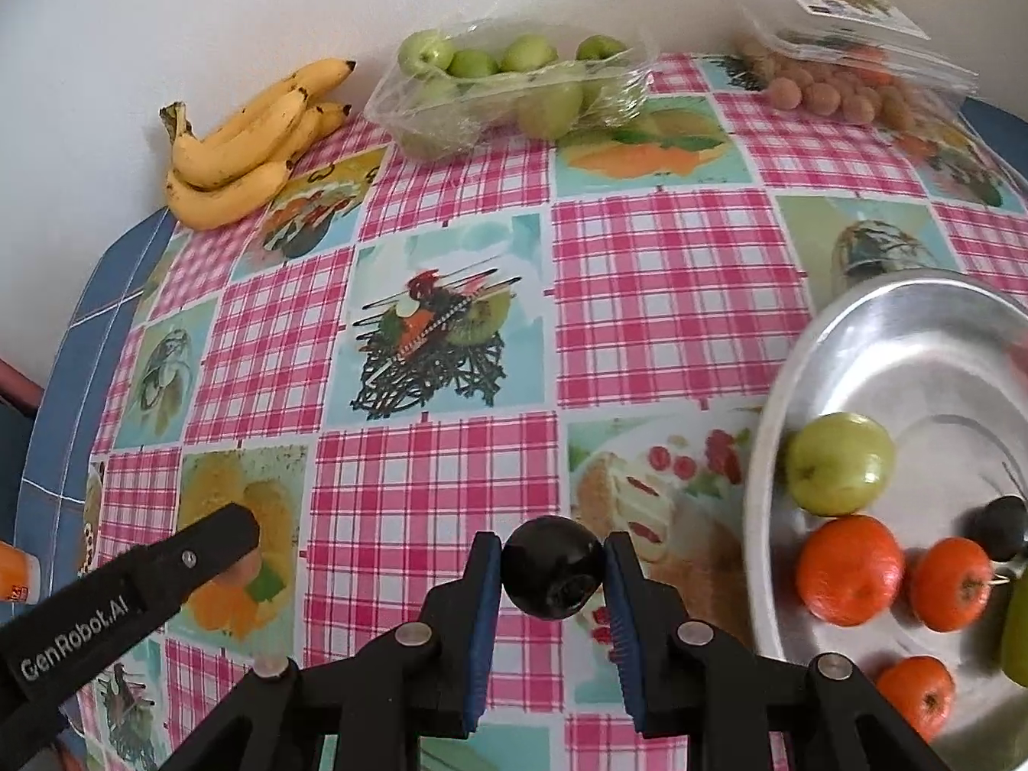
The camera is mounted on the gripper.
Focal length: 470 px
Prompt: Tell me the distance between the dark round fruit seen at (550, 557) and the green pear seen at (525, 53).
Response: about 13.2 in

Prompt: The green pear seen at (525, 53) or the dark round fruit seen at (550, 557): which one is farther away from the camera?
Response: the green pear

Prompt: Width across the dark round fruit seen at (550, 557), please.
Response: about 1.0 in

